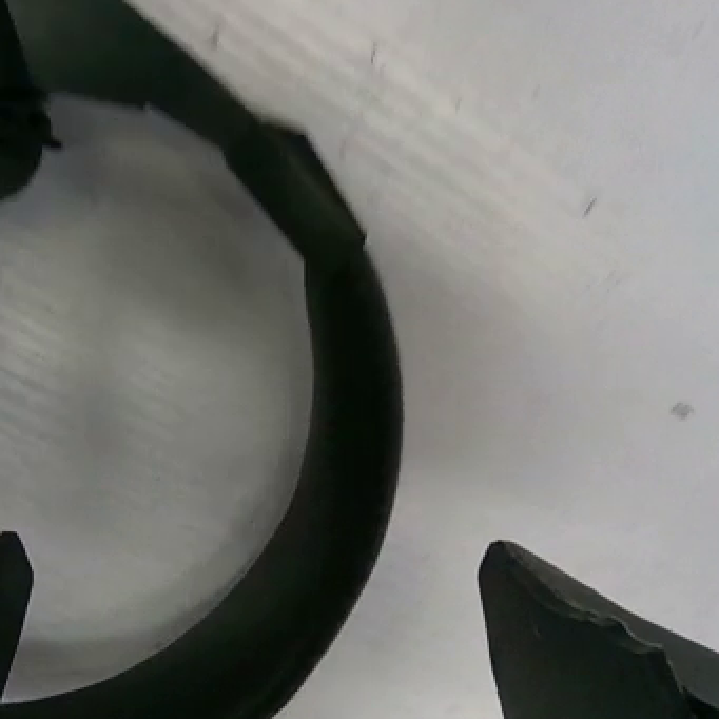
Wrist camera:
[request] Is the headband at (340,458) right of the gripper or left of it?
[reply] Right
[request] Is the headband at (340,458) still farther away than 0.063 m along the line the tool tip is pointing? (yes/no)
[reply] No
